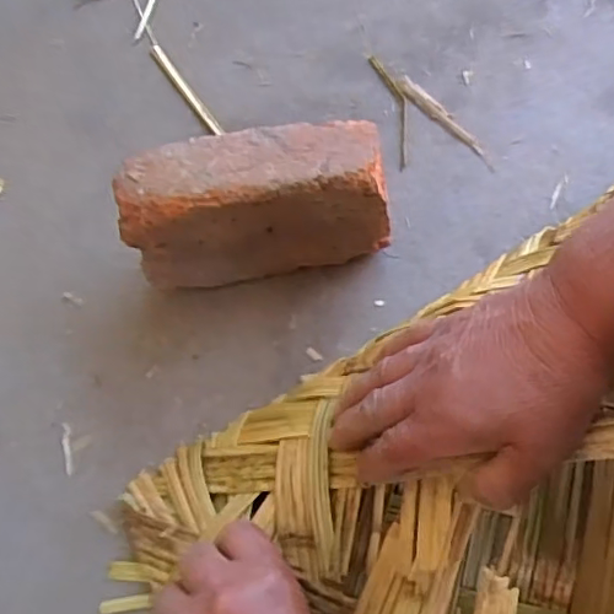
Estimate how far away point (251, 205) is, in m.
0.419
